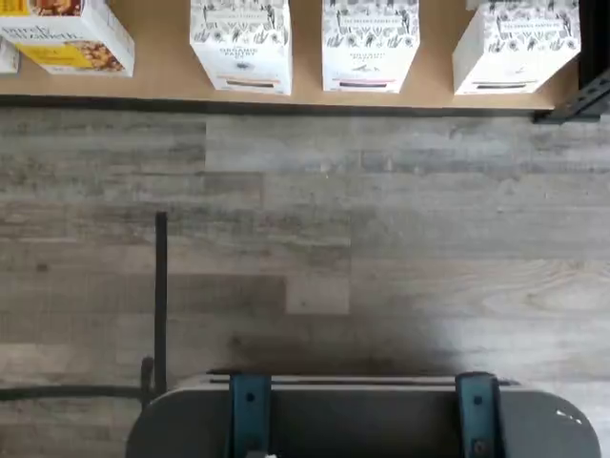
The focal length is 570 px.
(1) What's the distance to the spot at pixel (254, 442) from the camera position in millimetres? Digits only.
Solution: 601
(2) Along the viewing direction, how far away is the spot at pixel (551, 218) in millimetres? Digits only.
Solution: 952
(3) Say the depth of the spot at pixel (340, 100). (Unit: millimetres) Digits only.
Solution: 902
